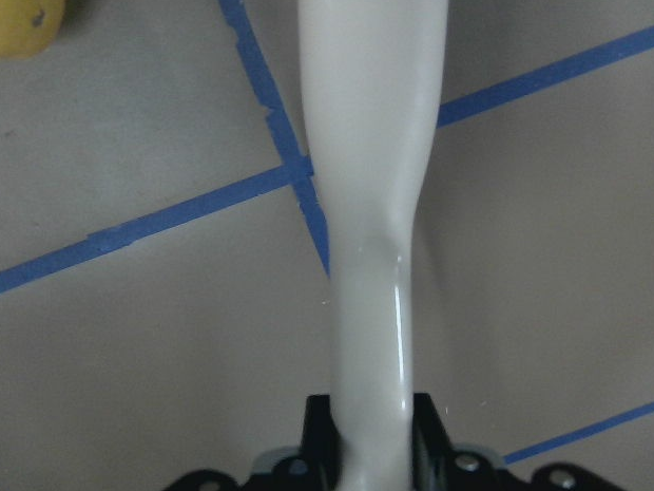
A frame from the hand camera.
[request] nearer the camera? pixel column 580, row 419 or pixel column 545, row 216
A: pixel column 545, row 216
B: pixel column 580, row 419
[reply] A
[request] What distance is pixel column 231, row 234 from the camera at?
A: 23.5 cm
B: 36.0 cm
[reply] A
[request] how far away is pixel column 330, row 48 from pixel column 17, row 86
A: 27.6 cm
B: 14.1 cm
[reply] B
